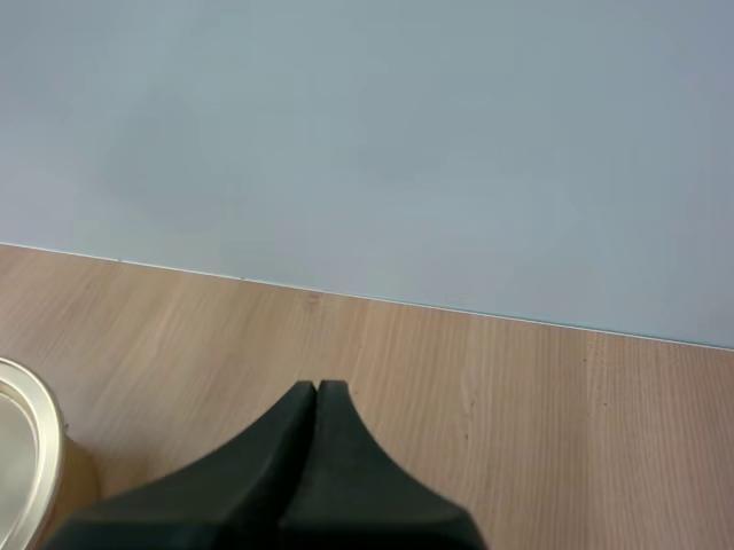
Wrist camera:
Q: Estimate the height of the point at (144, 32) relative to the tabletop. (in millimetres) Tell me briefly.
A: The point at (144, 32) is 215 millimeters above the tabletop.
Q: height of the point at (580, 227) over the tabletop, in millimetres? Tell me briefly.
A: Measured up from the tabletop, the point at (580, 227) is at 104 millimeters.
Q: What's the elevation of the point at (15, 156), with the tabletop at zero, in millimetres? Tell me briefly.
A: Relative to the tabletop, the height of the point at (15, 156) is 124 millimeters.
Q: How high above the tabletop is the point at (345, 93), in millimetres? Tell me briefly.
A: Relative to the tabletop, the height of the point at (345, 93) is 183 millimeters.
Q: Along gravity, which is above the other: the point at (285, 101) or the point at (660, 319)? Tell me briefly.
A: Of the point at (285, 101) and the point at (660, 319), the point at (285, 101) is higher.
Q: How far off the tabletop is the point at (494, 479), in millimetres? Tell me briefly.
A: Relative to the tabletop, the height of the point at (494, 479) is 0 millimeters.
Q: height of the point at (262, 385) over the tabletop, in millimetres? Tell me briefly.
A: Measured up from the tabletop, the point at (262, 385) is at 0 millimeters.
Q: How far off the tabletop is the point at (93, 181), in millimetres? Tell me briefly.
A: Measured up from the tabletop, the point at (93, 181) is at 104 millimeters.
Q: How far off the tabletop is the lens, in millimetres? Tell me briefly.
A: The camera is 297 millimeters above the tabletop.
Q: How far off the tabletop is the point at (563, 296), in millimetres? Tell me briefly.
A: The point at (563, 296) is 37 millimeters above the tabletop.
